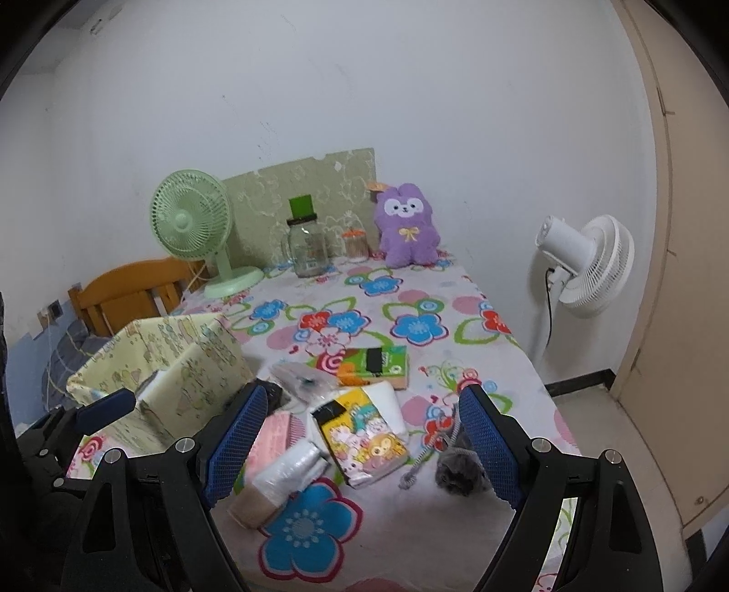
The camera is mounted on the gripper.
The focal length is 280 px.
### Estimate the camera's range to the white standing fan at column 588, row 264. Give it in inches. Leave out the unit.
20.5

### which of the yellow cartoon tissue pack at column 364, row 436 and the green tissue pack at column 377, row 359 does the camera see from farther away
green tissue pack

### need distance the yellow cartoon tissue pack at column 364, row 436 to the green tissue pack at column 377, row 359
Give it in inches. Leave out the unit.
4.4

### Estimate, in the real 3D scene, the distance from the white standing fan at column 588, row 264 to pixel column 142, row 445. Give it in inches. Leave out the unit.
35.1

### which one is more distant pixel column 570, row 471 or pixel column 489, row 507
pixel column 489, row 507

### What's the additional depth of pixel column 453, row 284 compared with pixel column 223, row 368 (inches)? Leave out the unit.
9.0

